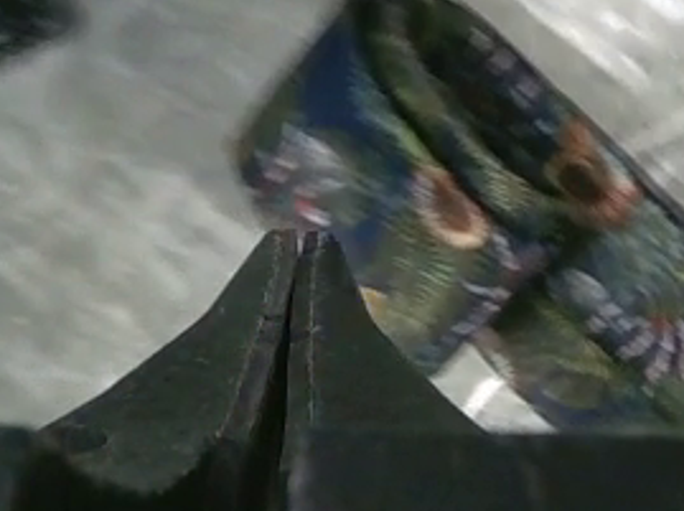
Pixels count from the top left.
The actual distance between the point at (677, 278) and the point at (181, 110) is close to 136 mm.
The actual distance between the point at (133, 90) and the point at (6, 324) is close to 103 mm.
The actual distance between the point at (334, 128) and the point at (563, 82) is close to 52 mm.
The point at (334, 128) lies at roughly 201 mm from the camera.
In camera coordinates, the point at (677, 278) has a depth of 202 mm.
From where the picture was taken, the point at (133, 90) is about 275 mm away.
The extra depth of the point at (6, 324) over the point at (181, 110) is 64 mm.
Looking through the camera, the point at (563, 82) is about 213 mm away.
